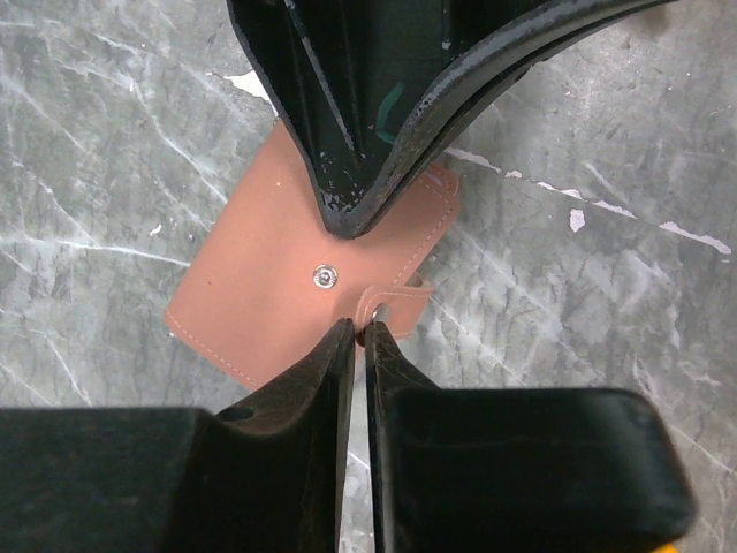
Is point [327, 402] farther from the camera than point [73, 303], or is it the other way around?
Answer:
Point [73, 303]
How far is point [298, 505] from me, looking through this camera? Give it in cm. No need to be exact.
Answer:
6 centimetres
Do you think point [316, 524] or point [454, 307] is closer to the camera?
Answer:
Point [316, 524]
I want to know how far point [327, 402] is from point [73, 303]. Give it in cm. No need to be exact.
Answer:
17 centimetres
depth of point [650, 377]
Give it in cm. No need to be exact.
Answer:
19 centimetres
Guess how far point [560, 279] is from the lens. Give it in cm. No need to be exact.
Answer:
19 centimetres
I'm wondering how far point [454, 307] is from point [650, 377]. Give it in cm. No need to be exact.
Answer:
9 centimetres
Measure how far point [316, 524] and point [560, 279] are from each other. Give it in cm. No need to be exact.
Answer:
15 centimetres
